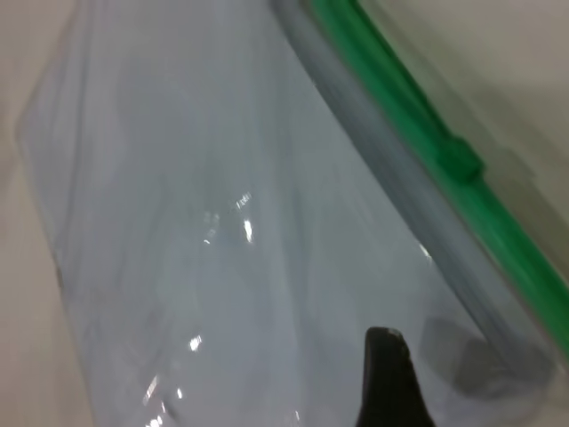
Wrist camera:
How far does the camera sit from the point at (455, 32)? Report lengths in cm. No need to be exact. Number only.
16
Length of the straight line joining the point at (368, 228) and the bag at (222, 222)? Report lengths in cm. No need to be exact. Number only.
7
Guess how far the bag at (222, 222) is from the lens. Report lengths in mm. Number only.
220
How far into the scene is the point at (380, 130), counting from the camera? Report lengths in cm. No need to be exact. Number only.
17
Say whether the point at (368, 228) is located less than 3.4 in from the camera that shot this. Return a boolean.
false
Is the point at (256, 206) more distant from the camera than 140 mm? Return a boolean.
true
